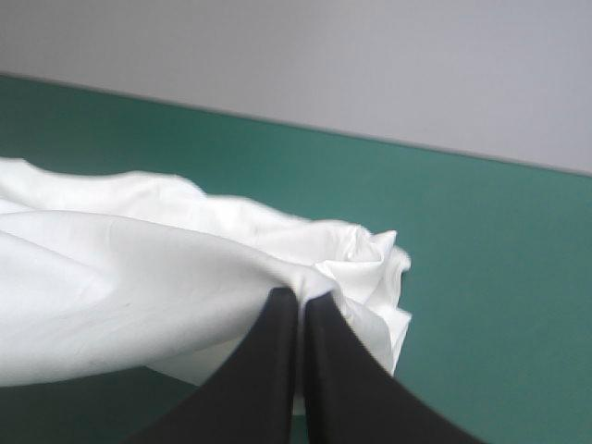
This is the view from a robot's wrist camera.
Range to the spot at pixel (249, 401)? 0.069 m
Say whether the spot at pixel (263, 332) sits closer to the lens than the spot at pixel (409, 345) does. yes
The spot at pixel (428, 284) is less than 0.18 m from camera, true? no
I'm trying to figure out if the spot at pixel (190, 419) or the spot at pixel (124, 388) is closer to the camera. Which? the spot at pixel (190, 419)
